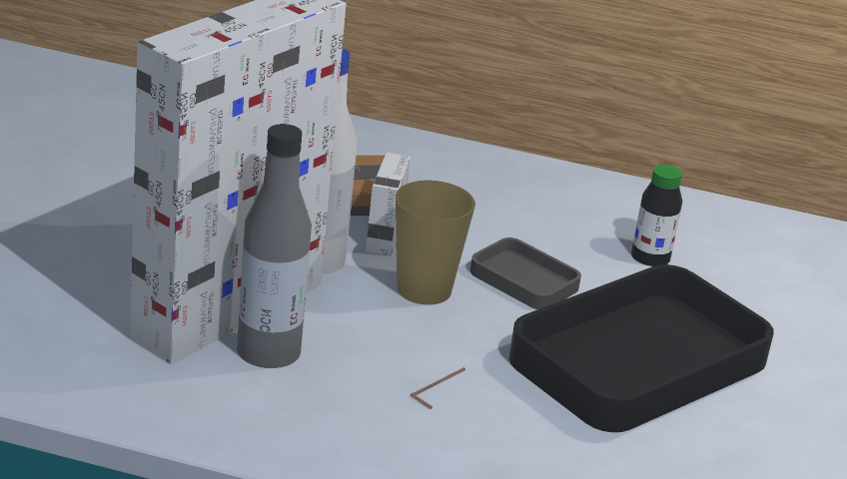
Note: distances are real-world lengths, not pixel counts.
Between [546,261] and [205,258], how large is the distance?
398 mm

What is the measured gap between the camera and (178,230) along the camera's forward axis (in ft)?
5.089

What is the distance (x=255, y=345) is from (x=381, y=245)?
0.244 meters

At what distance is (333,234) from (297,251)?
186 millimetres

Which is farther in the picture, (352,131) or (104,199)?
(104,199)

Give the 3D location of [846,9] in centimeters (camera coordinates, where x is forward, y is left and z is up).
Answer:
(212.0, -50.6, 27.5)

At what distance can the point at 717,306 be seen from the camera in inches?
69.63

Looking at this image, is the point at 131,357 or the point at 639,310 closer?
the point at 131,357

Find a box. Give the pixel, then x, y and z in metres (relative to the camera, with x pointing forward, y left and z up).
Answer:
(386,203), at (1.795, 0.038, 0.037)

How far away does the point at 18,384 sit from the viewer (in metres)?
1.573

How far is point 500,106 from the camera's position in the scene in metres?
2.300

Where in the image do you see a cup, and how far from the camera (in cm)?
(430, 239), 170.5 cm

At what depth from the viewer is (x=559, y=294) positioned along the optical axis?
1.777 m

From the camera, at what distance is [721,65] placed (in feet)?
7.200

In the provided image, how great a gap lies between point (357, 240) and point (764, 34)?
24.86 inches

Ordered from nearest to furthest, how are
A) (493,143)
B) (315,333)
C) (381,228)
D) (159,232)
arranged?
1. (159,232)
2. (315,333)
3. (381,228)
4. (493,143)

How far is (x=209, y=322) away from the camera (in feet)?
5.390

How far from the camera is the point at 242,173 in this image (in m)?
1.590

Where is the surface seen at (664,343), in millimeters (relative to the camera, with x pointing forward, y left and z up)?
(1734, -236, -102)
